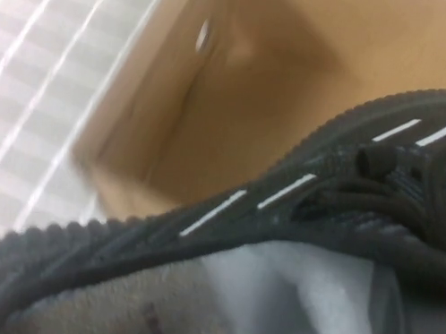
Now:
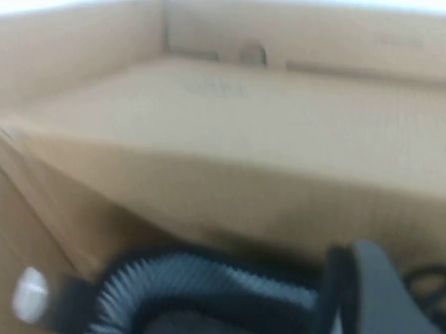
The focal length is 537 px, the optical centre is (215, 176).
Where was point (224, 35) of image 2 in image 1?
out of view
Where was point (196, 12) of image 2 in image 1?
out of view
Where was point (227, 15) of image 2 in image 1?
out of view
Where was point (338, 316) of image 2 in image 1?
on the gripper
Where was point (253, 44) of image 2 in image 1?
out of view
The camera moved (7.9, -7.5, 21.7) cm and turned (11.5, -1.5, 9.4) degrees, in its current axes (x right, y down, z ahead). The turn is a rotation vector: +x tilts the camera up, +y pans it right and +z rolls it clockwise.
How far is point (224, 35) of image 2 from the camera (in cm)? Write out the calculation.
Match in image 1: out of view, so can't triangulate
Estimated depth ≈ 38.1 cm
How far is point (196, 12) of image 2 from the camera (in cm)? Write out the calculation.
Match in image 1: out of view, so can't triangulate
Estimated depth ≈ 38.0 cm
